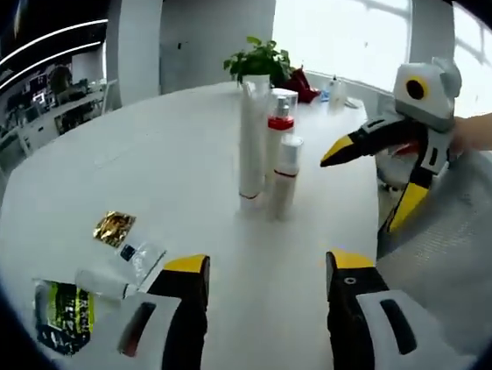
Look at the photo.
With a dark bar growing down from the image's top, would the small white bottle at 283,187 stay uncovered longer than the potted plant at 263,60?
yes
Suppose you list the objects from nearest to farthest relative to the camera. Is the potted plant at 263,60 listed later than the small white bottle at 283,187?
yes
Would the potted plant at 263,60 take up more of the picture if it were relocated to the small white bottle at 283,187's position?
yes
